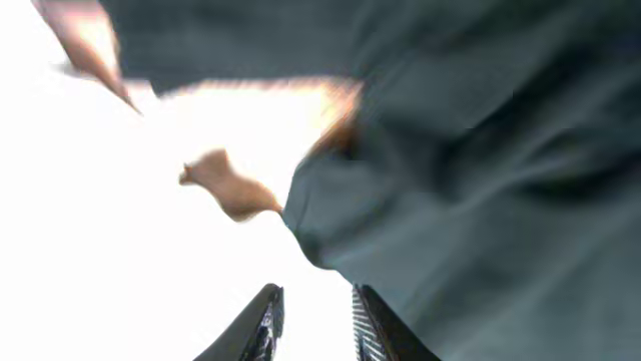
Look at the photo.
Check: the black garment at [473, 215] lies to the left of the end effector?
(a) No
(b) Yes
(a)
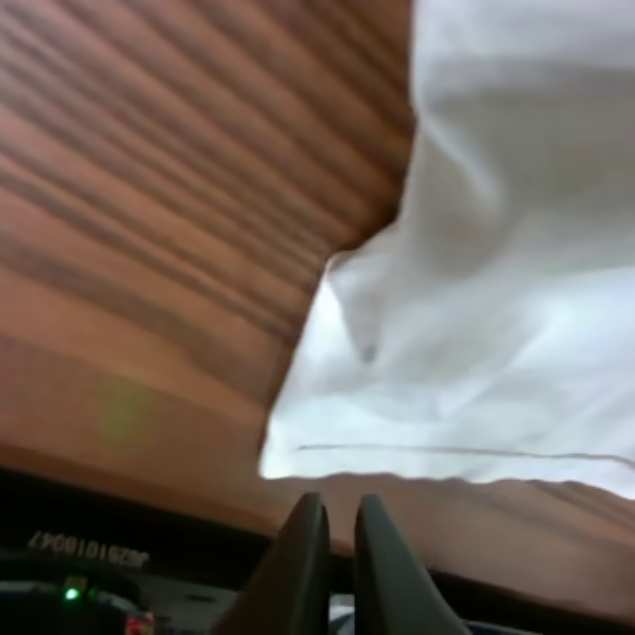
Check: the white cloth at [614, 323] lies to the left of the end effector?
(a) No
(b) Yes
(a)
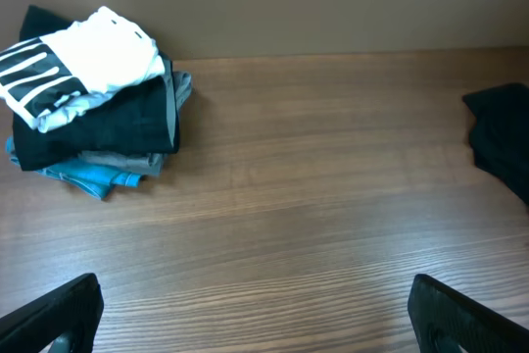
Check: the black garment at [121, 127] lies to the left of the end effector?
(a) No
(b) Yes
(b)
